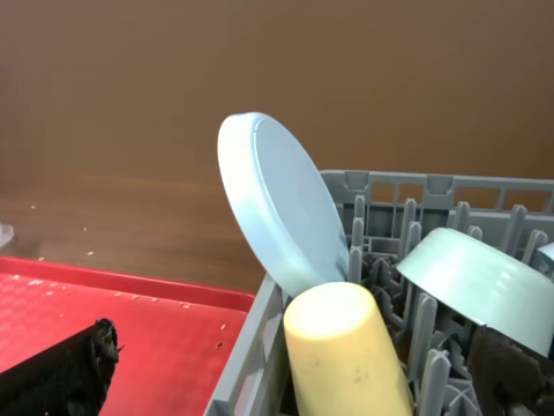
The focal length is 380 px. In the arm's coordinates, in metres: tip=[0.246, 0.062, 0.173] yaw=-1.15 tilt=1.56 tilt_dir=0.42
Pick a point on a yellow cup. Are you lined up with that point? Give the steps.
Yellow cup: pixel (350, 383)
Going straight down, the gripper lands: below the image
Gap right in the image ≈ 0.029 m
Gap up in the image ≈ 0.075 m
Image right, in the arm's axes = (cos(yaw), sin(yaw)) = (cos(-1.15), sin(-1.15)) = (0.408, -0.913)
Image up, in the arm's axes = (-sin(yaw), cos(yaw)) = (0.913, 0.408)
Move = gap right × image right + gap up × image up = 0.029 × (0.408, -0.913) + 0.075 × (0.913, 0.408) = (0.080, 0.004) m
Target = tip + move = (0.246, 0.062) + (0.080, 0.004) = (0.326, 0.066) m
Length of the move = √(0.080² + 0.004²) = 0.080 m
Lined up (within 0.02 m)? 0.080 ≥ 0.02, so no
